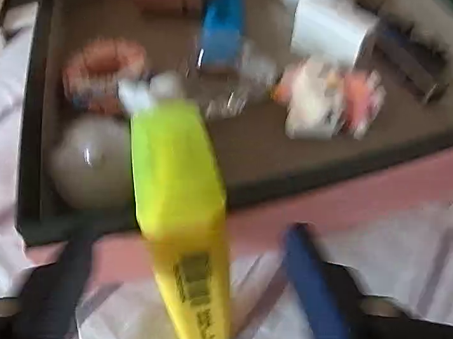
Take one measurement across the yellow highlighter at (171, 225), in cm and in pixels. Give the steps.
True size ≈ 2.1 cm
Endpoints: (140, 228), (224, 221)
Size in the image = √((224 - 140)² + (228 - 221)²) = 84 px
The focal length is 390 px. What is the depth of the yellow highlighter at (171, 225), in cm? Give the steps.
Distance = focal length · true size / size in the image = 390 · 2.1 / 84 = 9.8 cm
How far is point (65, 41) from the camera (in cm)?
25.4
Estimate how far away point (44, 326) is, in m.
0.07
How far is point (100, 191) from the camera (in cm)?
15.1
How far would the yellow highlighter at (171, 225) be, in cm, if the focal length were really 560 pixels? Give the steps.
Distance = focal length · true size / size in the image = 560 · 2.1 / 84 = 14.0 cm
